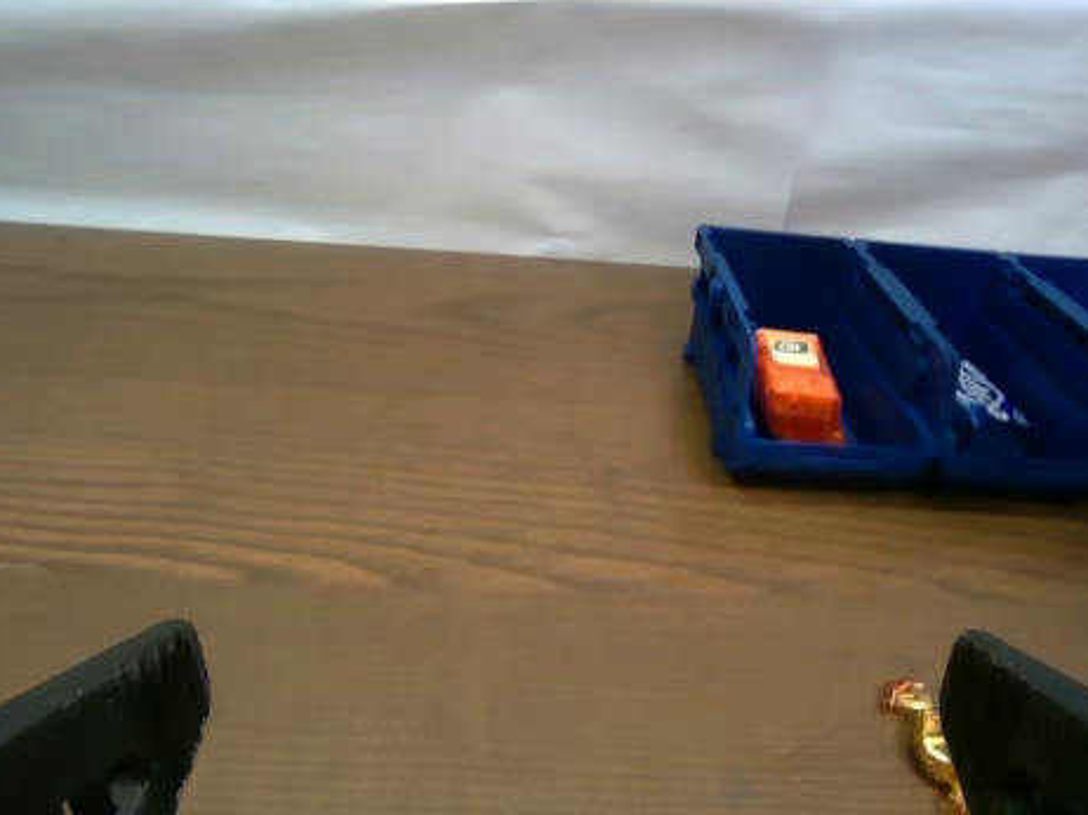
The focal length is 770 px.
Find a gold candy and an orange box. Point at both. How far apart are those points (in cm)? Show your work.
Gold candy: pixel (907, 696), depth ≈ 28.7 cm
Orange box: pixel (797, 382), depth ≈ 39.7 cm
Offset across the image ≈ 12.0 cm
Depth offset = 39.7 - 28.7 = 11.0 cm
Straight-line distance = √(offset across the image² + depth offset²) = √(12.0² + 11.0²) = 16.3 cm
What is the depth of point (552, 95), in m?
0.556
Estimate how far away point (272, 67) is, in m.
0.545
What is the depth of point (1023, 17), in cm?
51.6
